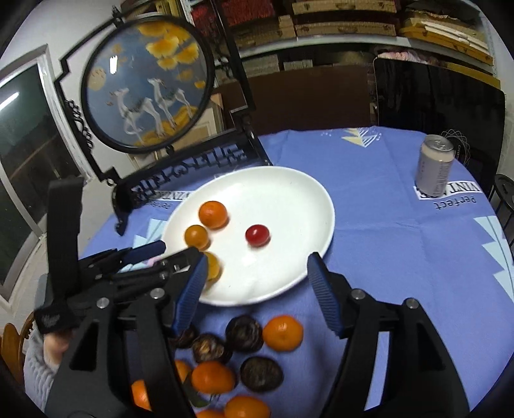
Camera's view: is rightward or leftward the way to push the black framed deer screen so it ends up touching the red fruit @ (257, 234)?
Answer:
rightward
If this photo were printed on thin paper and held up to a light, would the black framed deer screen look to the left or right of the red fruit @ (257, 234) when seen from the front?
Answer:
left
To crop the black framed deer screen out of the photo while keeping the red fruit @ (257, 234), which edge should you trim from: top or bottom?
Answer:
top
Suppose the image is mirrored top-to-bottom; is the red fruit @ (257, 234) then positioned higher in it than the black framed deer screen?
Answer:
yes
